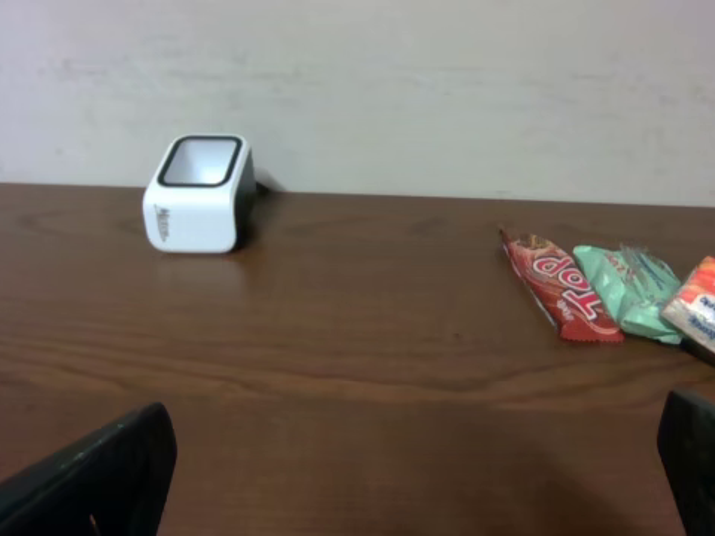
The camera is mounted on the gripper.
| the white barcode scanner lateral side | Left. |
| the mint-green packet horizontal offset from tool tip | Right by 19 cm. |
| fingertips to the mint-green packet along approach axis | 29 cm. |
